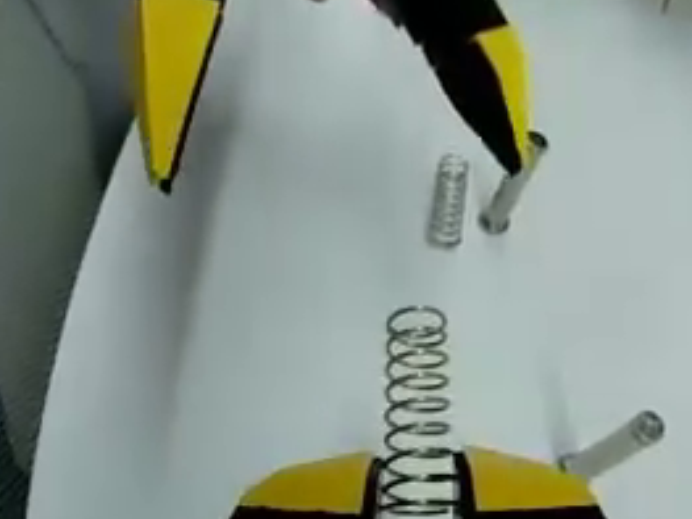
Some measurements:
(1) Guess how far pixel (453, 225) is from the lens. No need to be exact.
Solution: 10 in
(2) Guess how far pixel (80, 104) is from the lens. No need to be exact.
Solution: 10 in
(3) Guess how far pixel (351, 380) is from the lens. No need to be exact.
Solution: 8 in
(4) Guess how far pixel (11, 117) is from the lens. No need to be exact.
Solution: 8 in
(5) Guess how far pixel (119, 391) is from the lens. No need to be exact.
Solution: 8 in
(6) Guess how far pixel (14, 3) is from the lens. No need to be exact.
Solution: 8 in
